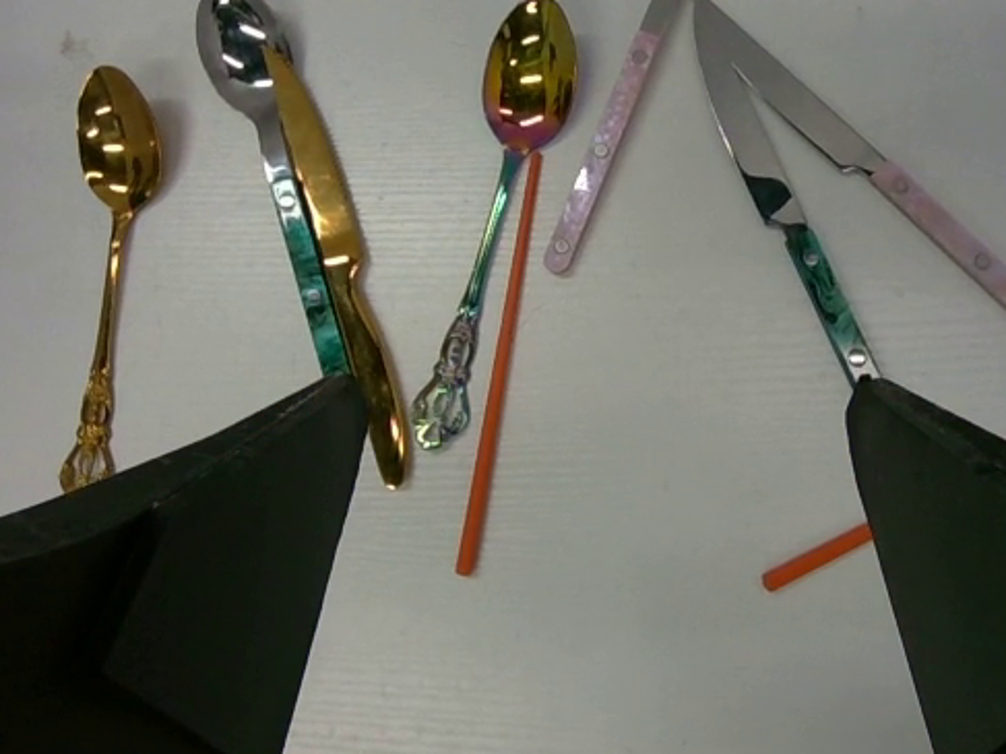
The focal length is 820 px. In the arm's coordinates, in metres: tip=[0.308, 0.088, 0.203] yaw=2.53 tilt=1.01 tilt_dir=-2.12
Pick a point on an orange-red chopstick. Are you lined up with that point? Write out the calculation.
Orange-red chopstick: at (829, 552)
Going straight down, the gripper lands at: (654, 404)
Gap right in the image ≈ 0.071 m
Gap up in the image ≈ -0.060 m
Image right, in the arm's axes = (cos(yaw), sin(yaw)) = (cos(2.53), sin(2.53)) = (-0.819, 0.574)
Image up, in the arm's axes = (-sin(yaw), cos(yaw)) = (-0.574, -0.819)
Move = gap right × image right + gap up × image up = 0.071 × (-0.819, 0.574) + (-0.060) × (-0.574, -0.819) = (-0.024, 0.090) m
Target = tip + move = (0.308, 0.088) + (-0.024, 0.090) = (0.284, 0.178) m
Length of the move = √((-0.024)² + 0.090²) = 0.093 m
Lined up (within 0.02 m)? 0.093 ≥ 0.02, so no
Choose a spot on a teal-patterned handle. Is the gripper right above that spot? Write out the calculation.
Teal-patterned handle: at (847, 341)
Going straight down, the gripper lands at: (654, 404)
Gap right in the image ≈ 0.080 m
Gap up in the image ≈ 0.025 m
Image right, in the arm's axes = (cos(yaw), sin(yaw)) = (cos(2.53), sin(2.53)) = (-0.819, 0.574)
Image up, in the arm's axes = (-sin(yaw), cos(yaw)) = (-0.574, -0.819)
Move = gap right × image right + gap up × image up = 0.080 × (-0.819, 0.574) + 0.025 × (-0.574, -0.819) = (-0.080, 0.025) m
Target = tip + move = (0.308, 0.088) + (-0.080, 0.025) = (0.228, 0.113) m
Length of the move = √((-0.080)² + 0.025²) = 0.084 m
Lined up (within 0.02 m)? 0.084 ≥ 0.02, so no
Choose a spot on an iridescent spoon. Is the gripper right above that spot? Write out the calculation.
Iridescent spoon: at (531, 56)
Going straight down, the gripper lands at: (654, 404)
Gap right in the image ≈ -0.050 m
Gap up in the image ≈ 0.146 m
Image right, in the arm's axes = (cos(yaw), sin(yaw)) = (cos(2.53), sin(2.53)) = (-0.819, 0.574)
Image up, in the arm's axes = (-sin(yaw), cos(yaw)) = (-0.574, -0.819)
Move = gap right × image right + gap up × image up = -0.050 × (-0.819, 0.574) + 0.146 × (-0.574, -0.819) = (-0.043, -0.148) m
Target = tip + move = (0.308, 0.088) + (-0.043, -0.148) = (0.265, -0.060) m
Length of the move = √((-0.043)² + (-0.148)²) = 0.154 m
Lined up (within 0.02 m)? 0.154 ≥ 0.02, so no
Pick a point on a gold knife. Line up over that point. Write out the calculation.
Gold knife: at (315, 162)
Going straight down, the gripper lands at: (654, 404)
Gap right in the image ≈ -0.156 m
Gap up in the image ≈ 0.111 m
Image right, in the arm's axes = (cos(yaw), sin(yaw)) = (cos(2.53), sin(2.53)) = (-0.819, 0.574)
Image up, in the arm's axes = (-sin(yaw), cos(yaw)) = (-0.574, -0.819)
Move = gap right × image right + gap up × image up = -0.156 × (-0.819, 0.574) + 0.111 × (-0.574, -0.819) = (0.064, -0.180) m
Target = tip + move = (0.308, 0.088) + (0.064, -0.180) = (0.372, -0.092) m
Length of the move = √(0.064² + (-0.180)²) = 0.191 m
Lined up before the move (within 0.02 m)? 0.191 ≥ 0.02, so no
